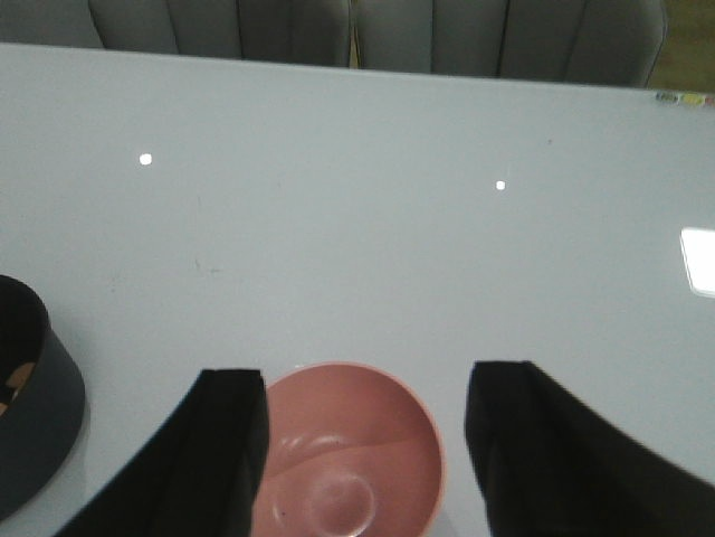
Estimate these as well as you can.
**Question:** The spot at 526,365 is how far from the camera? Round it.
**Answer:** Roughly 11 cm

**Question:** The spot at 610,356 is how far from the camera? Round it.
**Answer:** Roughly 44 cm

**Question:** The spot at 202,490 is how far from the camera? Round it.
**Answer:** Roughly 8 cm

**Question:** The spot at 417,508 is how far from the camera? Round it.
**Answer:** Roughly 33 cm

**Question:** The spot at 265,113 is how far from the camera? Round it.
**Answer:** Roughly 72 cm

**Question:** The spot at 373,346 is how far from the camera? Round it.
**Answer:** Roughly 45 cm

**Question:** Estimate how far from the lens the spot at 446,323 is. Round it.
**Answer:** Roughly 47 cm

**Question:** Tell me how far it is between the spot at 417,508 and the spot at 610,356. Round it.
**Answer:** Roughly 21 cm

